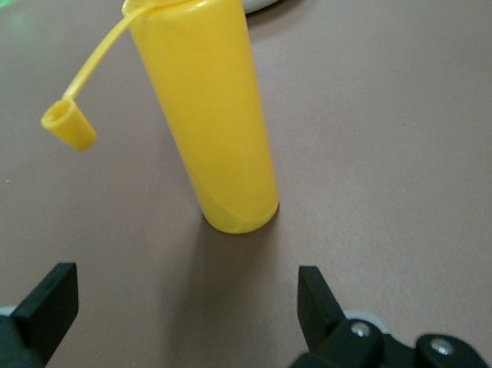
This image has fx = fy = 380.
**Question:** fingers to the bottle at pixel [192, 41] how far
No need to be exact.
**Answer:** 10 centimetres

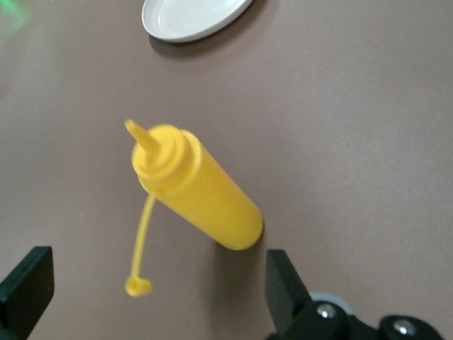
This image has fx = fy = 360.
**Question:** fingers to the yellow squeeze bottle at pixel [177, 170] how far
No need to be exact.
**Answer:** 6 centimetres

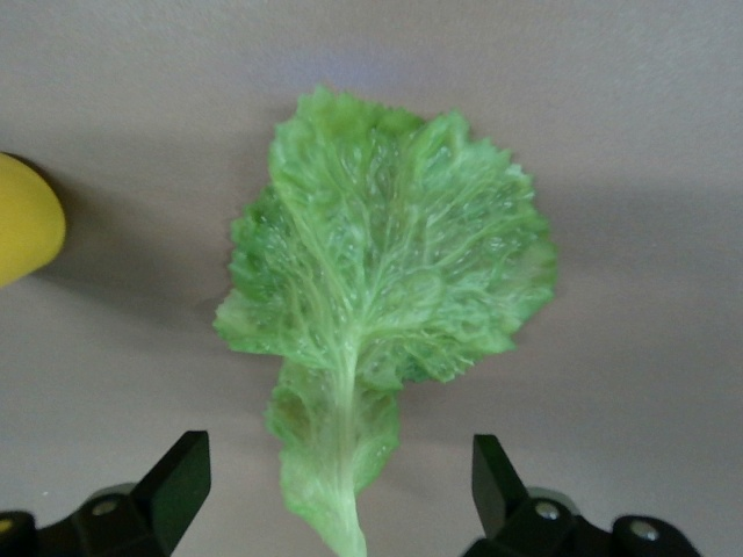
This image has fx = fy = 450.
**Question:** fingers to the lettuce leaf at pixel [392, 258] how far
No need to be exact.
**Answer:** 7 centimetres

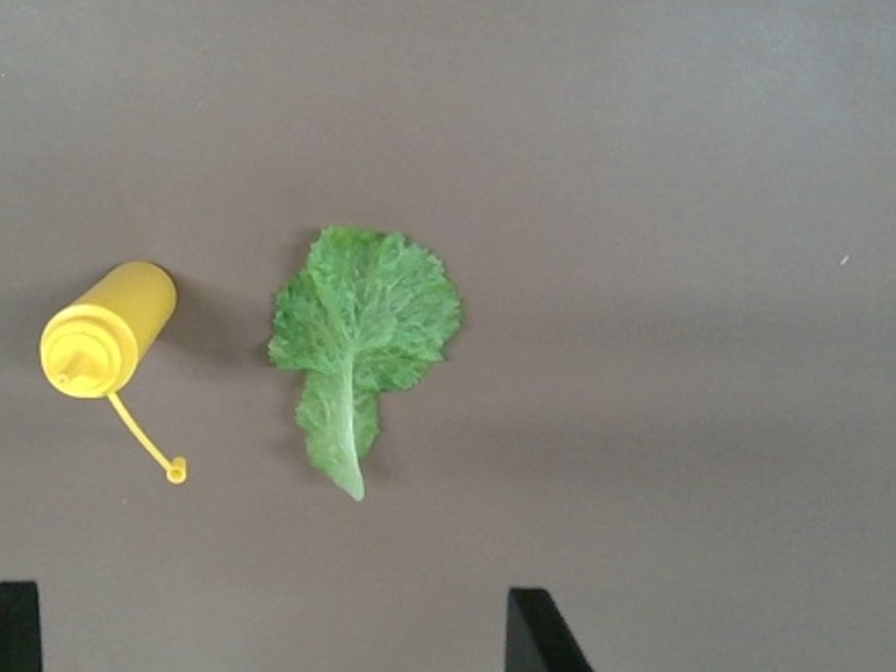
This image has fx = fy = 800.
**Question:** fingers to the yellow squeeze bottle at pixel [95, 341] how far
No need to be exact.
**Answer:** 24 centimetres

